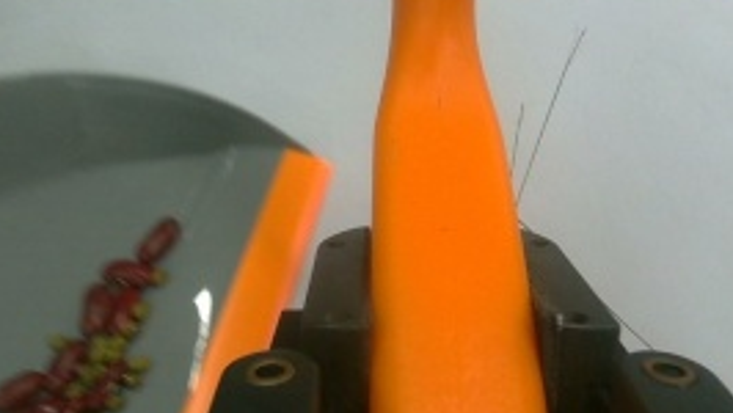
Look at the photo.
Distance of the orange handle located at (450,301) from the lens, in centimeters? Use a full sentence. The photo places the orange handle located at (450,301) at a depth of 8cm.
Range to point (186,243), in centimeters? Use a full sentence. In this image, the depth of point (186,243) is roughly 20cm.
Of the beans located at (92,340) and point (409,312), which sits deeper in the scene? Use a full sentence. Between the beans located at (92,340) and point (409,312), the object deeper in the scene is the beans located at (92,340).
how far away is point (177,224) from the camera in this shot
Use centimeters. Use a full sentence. Point (177,224) appears at a camera distance of 20cm.
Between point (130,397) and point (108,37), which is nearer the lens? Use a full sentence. Between point (108,37) and point (130,397), the one closer to the camera is point (130,397).
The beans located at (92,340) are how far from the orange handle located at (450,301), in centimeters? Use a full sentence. The segment joining the orange handle located at (450,301) and the beans located at (92,340) has a length of 13cm.
